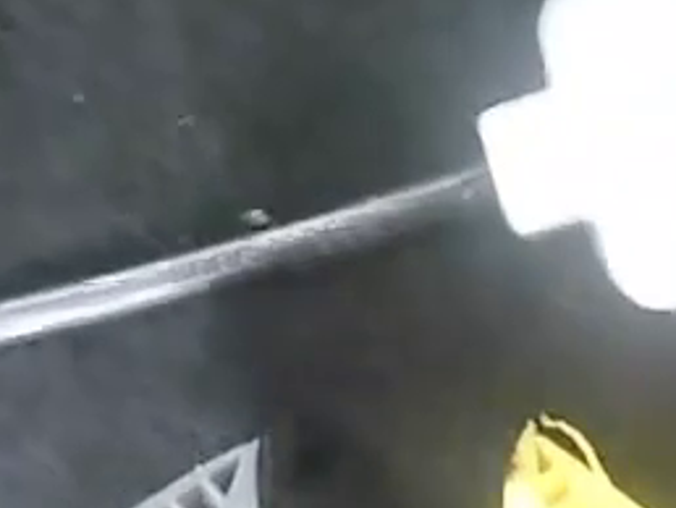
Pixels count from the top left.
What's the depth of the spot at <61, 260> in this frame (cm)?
Roughly 12.4cm.

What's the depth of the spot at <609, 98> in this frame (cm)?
Roughly 9.7cm.

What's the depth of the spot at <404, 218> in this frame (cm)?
Roughly 12.0cm.

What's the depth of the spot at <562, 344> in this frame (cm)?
Roughly 12.3cm.

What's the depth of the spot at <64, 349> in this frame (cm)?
Roughly 12.6cm.

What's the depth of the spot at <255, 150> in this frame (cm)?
Roughly 11.9cm.

